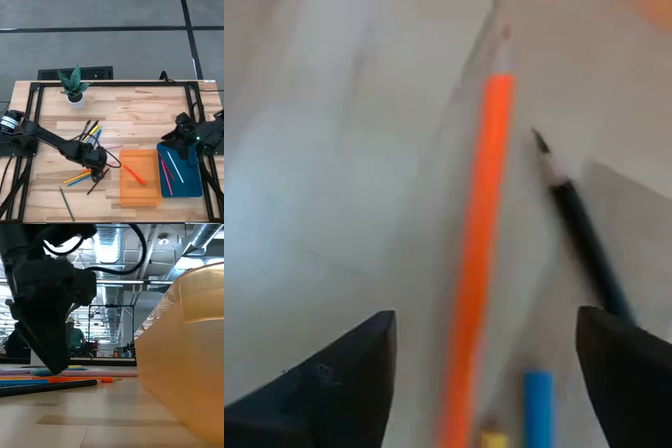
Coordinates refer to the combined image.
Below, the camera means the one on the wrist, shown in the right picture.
The lateral move that lines the hand up with the black pencil located at (587, 247) is 3.1 cm right.
The lateral move that lines the hand up with the orange pencil located at (472, 261) is 0.2 cm left.
The approach depth from the fingertips to the orange pencil located at (472, 261) is about 1.7 cm.
The gripper-frame vertical offset from the gripper line to the black pencil located at (587, 247) comes out to 1.3 cm up.
The approach depth from the fingertips to the black pencil located at (587, 247) is about 2.4 cm.
